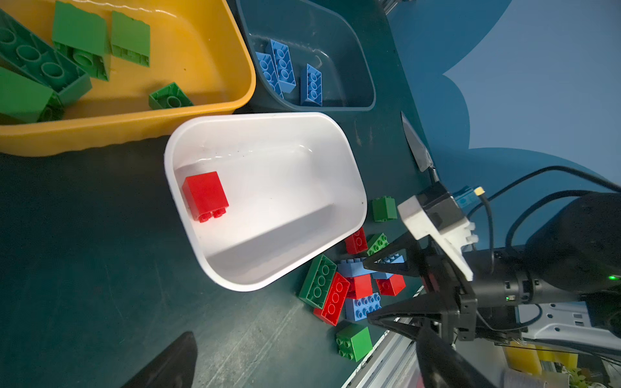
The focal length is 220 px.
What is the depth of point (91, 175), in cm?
20.0
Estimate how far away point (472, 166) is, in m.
0.629
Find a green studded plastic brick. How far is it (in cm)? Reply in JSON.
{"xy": [315, 287], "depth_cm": 30.1}
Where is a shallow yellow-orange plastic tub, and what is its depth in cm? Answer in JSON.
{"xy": [199, 53], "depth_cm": 27.5}
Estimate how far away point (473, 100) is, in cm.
58.4
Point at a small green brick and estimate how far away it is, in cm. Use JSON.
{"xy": [376, 241], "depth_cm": 39.4}
